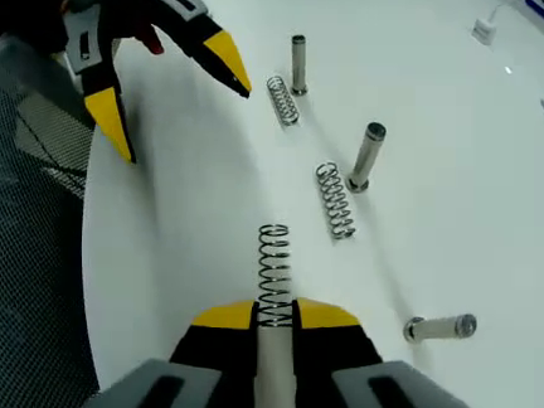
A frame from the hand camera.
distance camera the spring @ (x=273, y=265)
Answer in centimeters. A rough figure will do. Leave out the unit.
16

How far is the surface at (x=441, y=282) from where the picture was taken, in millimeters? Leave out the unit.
146

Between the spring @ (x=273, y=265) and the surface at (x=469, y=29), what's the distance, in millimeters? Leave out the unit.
513

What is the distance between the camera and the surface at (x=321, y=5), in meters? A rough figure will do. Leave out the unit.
0.32

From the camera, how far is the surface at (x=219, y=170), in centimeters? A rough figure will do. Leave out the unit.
20

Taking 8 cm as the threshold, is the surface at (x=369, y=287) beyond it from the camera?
yes

